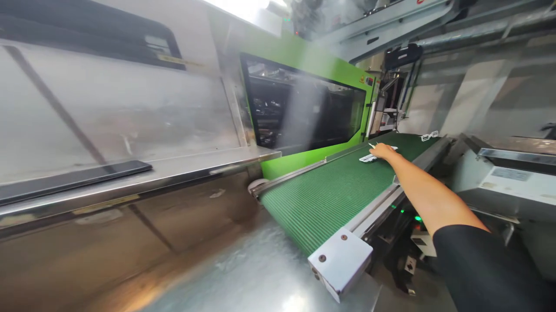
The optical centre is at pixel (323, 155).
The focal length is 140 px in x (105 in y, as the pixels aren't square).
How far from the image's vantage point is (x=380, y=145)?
532 mm

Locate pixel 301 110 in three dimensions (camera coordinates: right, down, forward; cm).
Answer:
(-16.2, -44.7, 102.9)

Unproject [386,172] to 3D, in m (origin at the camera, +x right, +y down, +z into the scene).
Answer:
(0.257, 0.090, 0.556)

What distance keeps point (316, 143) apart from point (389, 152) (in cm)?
75.6

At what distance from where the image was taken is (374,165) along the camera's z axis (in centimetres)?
61.0

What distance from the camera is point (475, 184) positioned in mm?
513

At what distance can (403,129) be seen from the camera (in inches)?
116.51

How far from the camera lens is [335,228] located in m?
0.312

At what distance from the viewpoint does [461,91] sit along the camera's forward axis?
214.7 cm

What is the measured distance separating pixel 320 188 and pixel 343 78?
0.841 m

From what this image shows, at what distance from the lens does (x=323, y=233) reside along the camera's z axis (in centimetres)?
30.5

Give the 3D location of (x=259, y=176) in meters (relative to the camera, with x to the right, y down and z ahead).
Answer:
(-0.265, 0.115, 0.572)

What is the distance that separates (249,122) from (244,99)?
9.3 cm

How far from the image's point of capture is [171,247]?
44.1 cm

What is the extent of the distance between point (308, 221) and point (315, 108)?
0.950 metres

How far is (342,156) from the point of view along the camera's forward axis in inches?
27.17
